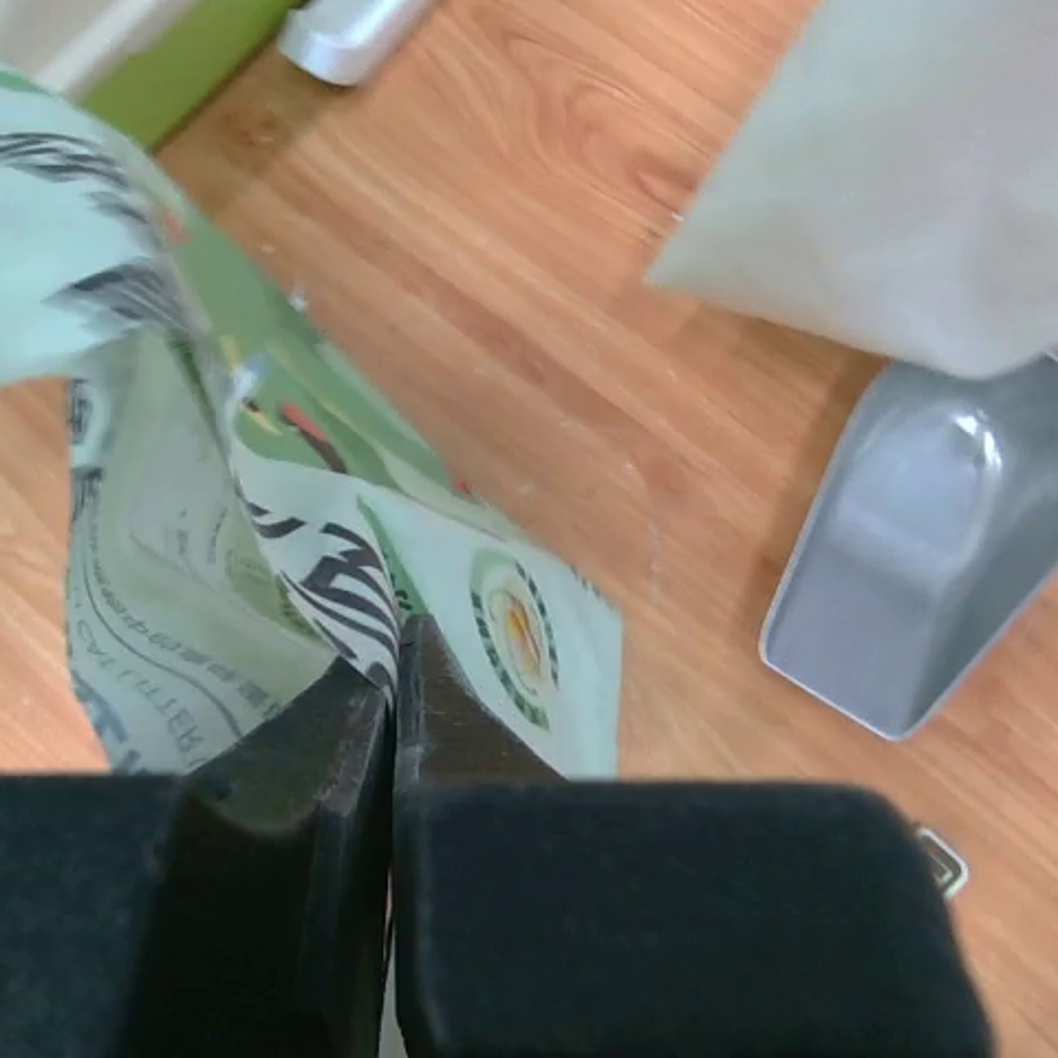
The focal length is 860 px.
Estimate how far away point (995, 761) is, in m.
0.298
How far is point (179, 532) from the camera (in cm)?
13.8
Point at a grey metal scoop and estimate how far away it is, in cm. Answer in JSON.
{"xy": [962, 490], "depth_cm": 30.9}
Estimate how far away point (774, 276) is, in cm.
24.9
